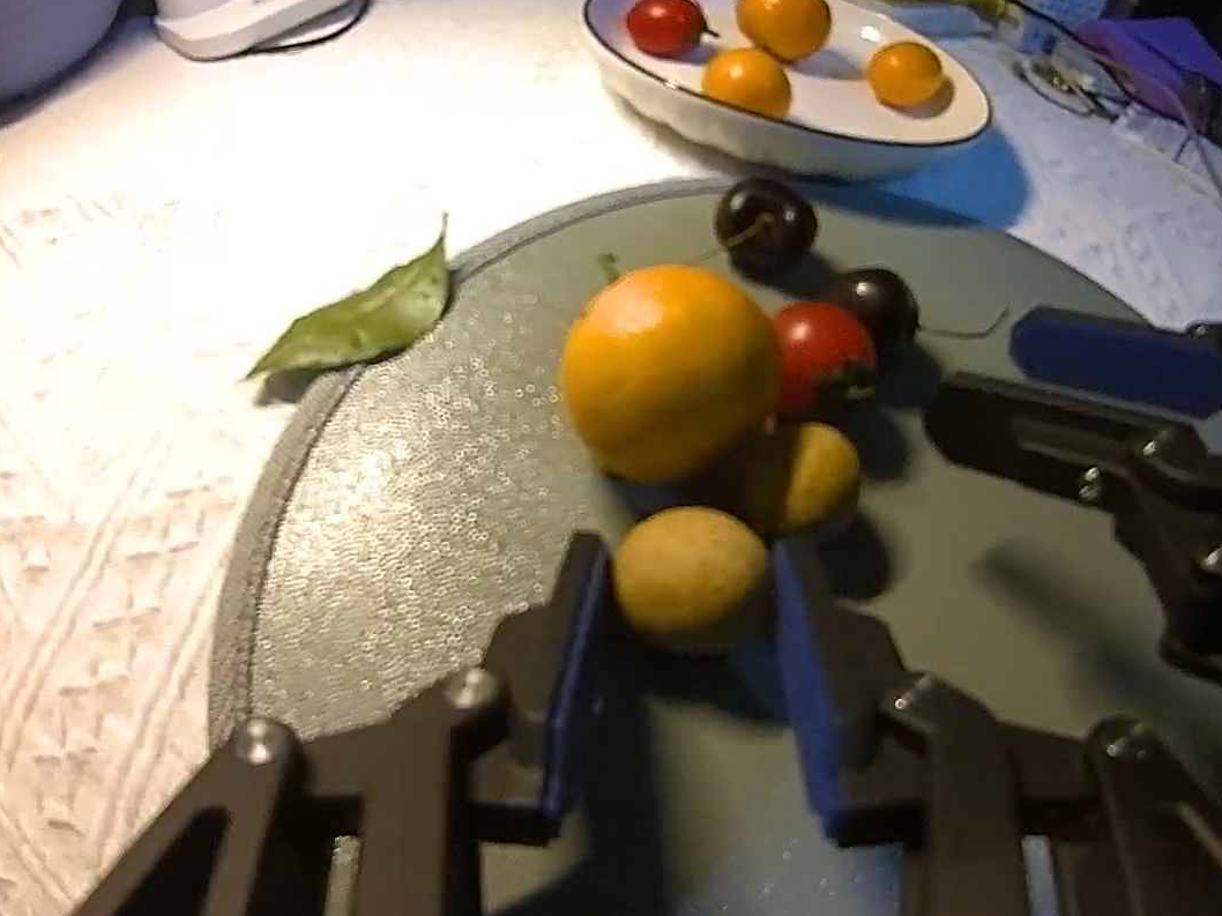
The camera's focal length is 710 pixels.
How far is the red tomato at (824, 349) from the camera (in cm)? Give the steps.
Actual size ≈ 2.4 cm
Edge pixels: (822, 303), (828, 408)
Size in pixels = √((828 - 822)² + (408 - 303)²) = 105 px
Depth = focal length · actual size / size in pixels = 710 · 2.4 / 105 = 16.2 cm
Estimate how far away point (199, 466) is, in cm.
12.8
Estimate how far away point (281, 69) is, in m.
0.25
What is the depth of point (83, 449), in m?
0.12
